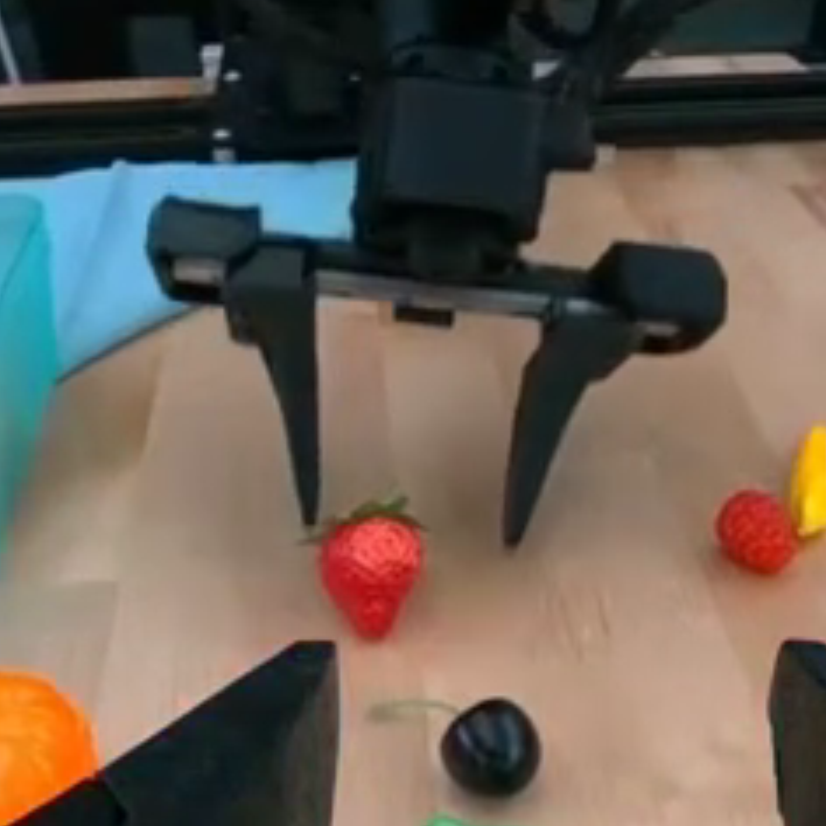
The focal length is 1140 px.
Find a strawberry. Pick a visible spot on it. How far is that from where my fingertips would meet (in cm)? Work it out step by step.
Where the fingertips would meet: at (563, 692), depth ≈ 11.0 cm
Strawberry: at (369, 568), depth ≈ 33.2 cm
Ahead = object depth - fingertip depth = 33.2 - 11.0 = 22.2 cm
Right of the fingertips ≈ -3.6 cm
Down from the fingertips ≈ 0.3 cm
Distance = sqrt(ahead^2 + right^2 + down^2) = sqrt(22.2^2 + (-3.6)^2 + 0.3^2) = 22.5 cm
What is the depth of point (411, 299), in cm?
36.8
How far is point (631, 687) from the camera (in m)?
0.32
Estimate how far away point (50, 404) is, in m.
0.45
